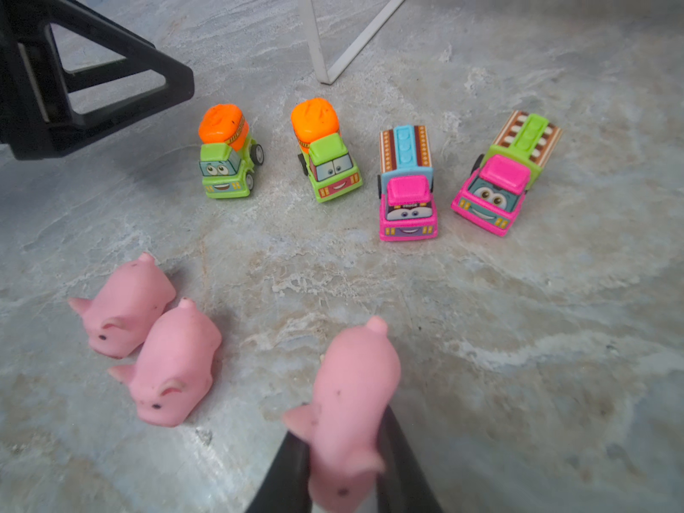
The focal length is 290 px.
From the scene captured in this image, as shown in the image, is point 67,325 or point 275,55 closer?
point 67,325

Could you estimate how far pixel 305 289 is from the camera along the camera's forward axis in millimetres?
155

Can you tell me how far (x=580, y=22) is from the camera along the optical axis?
219 mm

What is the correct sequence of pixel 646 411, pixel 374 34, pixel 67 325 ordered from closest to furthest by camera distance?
pixel 646 411 → pixel 67 325 → pixel 374 34

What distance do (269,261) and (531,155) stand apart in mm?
140

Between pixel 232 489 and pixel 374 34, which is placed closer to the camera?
pixel 232 489

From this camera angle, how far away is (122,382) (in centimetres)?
11.8

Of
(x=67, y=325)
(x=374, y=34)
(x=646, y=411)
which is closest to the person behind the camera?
(x=646, y=411)

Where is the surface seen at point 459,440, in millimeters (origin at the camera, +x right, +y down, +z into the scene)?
(46, 68, 113)

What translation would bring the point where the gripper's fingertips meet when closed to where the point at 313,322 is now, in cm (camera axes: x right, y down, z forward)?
(-1.4, -1.9, 5.1)

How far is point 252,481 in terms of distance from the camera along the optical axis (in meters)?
0.119

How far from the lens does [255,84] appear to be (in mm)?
255

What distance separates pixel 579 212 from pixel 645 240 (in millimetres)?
29

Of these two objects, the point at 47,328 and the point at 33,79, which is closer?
the point at 33,79

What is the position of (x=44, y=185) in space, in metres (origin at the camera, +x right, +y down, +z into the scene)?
(-0.243, -0.055, 0.238)

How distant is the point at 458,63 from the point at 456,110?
0.170 ft

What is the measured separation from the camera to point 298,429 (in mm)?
79

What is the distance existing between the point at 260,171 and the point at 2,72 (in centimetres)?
11.8

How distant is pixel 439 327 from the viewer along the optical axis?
134 millimetres

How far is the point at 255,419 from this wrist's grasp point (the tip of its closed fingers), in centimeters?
5.5

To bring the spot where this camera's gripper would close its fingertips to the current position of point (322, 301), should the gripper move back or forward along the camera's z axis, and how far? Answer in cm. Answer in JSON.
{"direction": "forward", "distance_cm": 5.5}

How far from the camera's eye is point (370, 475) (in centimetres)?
7.5

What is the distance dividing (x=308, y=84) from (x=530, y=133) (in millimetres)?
178

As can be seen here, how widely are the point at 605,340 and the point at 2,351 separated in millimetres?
314

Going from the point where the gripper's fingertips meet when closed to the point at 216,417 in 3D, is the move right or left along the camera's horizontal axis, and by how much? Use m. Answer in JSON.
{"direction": "left", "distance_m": 0.057}

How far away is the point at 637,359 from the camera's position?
0.378 feet

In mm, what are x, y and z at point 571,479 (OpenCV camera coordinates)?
(82, 74, 102)
